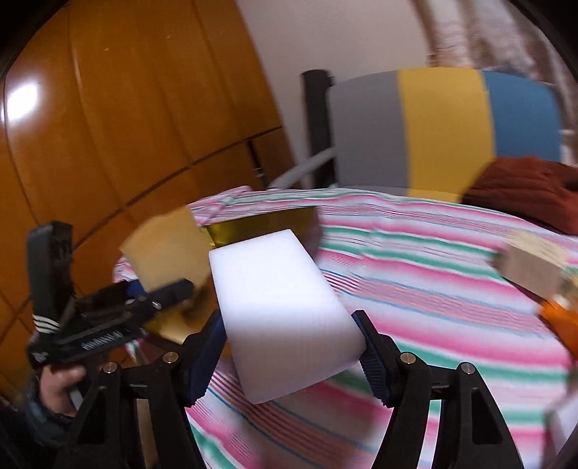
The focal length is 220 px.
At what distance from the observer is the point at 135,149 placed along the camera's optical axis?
70.8cm

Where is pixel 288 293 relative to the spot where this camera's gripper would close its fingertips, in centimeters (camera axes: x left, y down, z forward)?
(0.1, -1.7, -2.0)

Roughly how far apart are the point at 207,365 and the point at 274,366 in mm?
28

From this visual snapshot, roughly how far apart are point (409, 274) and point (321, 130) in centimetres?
104.4

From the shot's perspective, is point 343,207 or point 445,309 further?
point 343,207

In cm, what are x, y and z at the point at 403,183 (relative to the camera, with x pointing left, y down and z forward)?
(-48.5, -29.3, 81.7)

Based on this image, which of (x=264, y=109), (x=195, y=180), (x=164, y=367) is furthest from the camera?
(x=264, y=109)

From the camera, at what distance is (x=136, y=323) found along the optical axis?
0.392ft

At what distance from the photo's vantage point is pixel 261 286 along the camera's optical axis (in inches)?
4.43

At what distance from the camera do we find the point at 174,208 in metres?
0.92

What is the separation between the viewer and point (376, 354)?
7.7 cm

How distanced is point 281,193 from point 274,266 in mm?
511

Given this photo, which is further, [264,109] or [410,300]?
[264,109]

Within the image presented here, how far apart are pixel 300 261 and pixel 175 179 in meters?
0.99

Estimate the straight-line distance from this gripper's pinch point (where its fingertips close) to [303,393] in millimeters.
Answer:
99

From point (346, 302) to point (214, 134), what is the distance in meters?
1.10

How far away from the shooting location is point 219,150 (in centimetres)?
104.1

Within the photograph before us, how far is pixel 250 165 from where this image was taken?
1.22 m

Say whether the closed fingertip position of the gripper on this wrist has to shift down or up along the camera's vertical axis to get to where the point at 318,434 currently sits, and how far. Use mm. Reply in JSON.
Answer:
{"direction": "down", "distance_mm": 111}

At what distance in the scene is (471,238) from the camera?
24.8 cm

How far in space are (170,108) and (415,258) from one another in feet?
3.68

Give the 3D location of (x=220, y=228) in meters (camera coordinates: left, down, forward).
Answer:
(0.141, -0.051, 0.450)

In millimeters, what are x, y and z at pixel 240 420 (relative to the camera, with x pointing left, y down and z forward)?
(44, 157, 162)

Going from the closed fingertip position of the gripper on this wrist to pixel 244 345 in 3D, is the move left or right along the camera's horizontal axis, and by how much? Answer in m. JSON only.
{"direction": "left", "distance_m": 0.020}

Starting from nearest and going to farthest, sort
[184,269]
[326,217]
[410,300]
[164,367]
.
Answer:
1. [164,367]
2. [184,269]
3. [410,300]
4. [326,217]

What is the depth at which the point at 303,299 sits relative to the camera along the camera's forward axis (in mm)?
106
